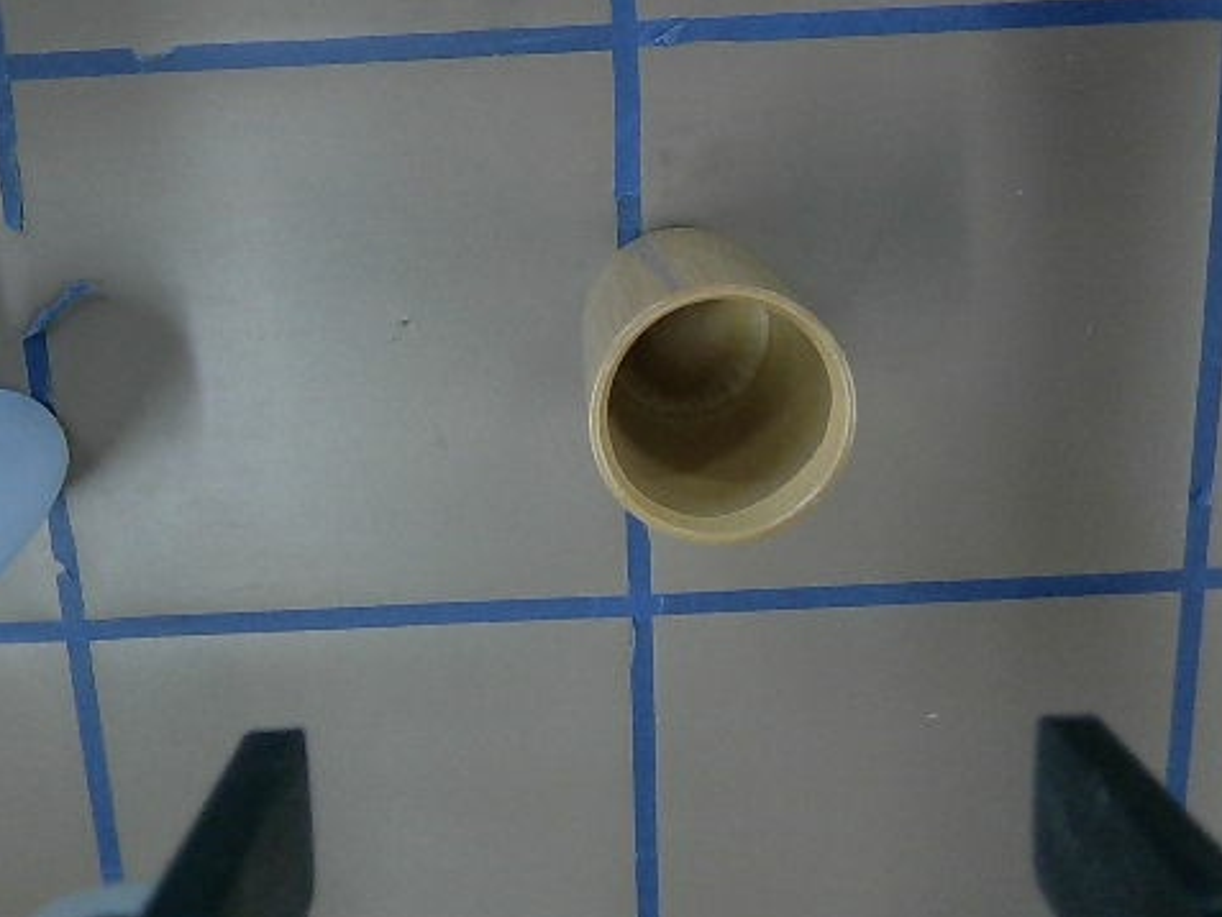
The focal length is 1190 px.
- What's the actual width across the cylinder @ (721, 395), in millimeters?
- I'd estimate 81 millimeters.
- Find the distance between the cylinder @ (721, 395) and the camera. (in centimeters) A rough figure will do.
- Around 48 centimeters.
